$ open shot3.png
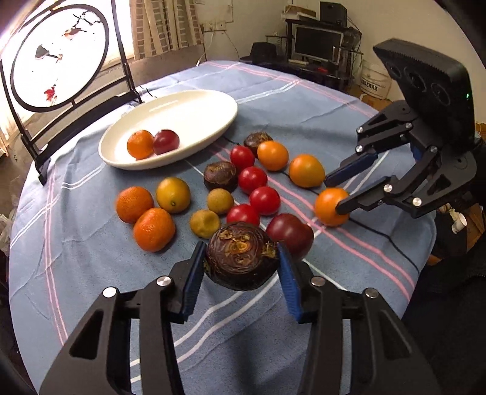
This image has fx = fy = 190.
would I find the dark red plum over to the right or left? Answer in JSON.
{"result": "left"}

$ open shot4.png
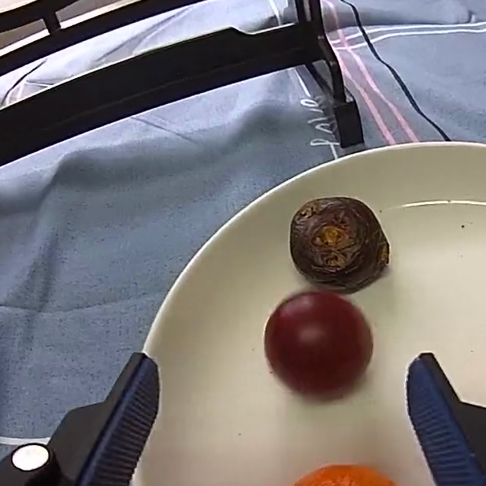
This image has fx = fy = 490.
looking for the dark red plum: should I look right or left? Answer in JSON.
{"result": "right"}

